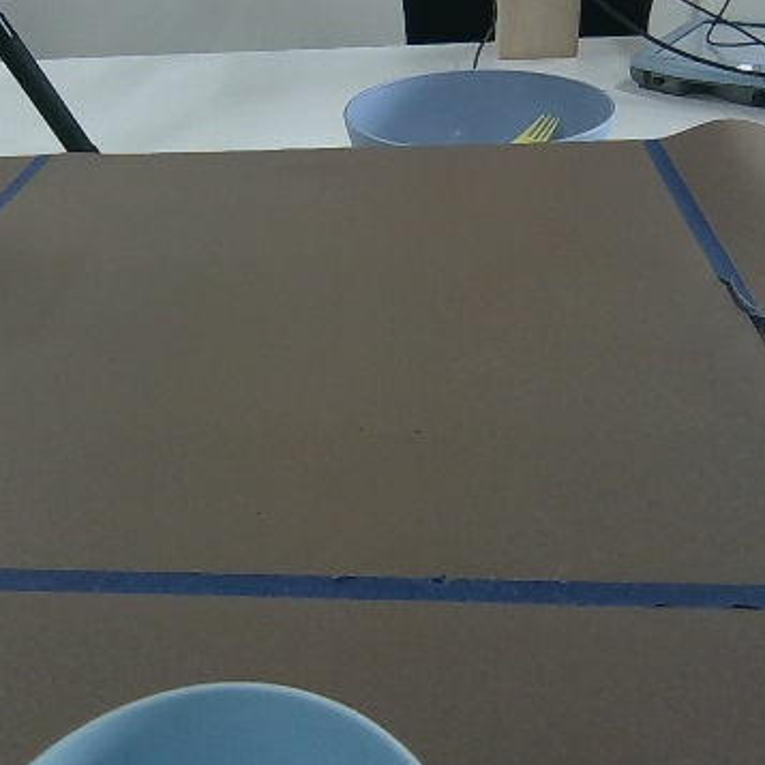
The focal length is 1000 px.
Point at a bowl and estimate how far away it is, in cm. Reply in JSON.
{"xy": [461, 108], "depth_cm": 80.2}
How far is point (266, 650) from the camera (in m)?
0.29
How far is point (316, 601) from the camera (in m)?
0.30
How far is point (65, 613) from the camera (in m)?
0.30
